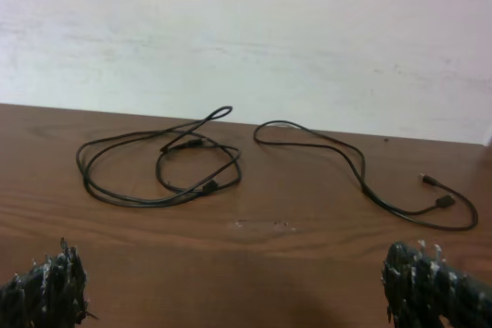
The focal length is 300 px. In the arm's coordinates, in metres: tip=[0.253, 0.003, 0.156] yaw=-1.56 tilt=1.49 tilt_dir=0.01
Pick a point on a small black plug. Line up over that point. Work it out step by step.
Small black plug: pixel (446, 200)
Spot straight below the gripper: below the image
Offset right in the image ≈ 0.304 m
Offset up in the image ≈ 0.267 m
Image right, in the arm's axes = (cos(yaw), sin(yaw)) = (cos(-1.56), sin(-1.56)) = (0.011, -1.000)
Image up, in the arm's axes = (-sin(yaw), cos(yaw)) = (1.000, 0.011)
Move = offset right × image right + offset up × image up = 0.304 × (0.011, -1.000) + 0.267 × (1.000, 0.011) = (0.270, -0.301) m
Target = tip + move = (0.253, 0.003) + (0.270, -0.301) = (0.523, -0.298) m
Distance to move = √(0.270² + (-0.301)²) = 0.404 m
Lined up before the move (within 0.02 m)? 0.404 ≥ 0.02, so no
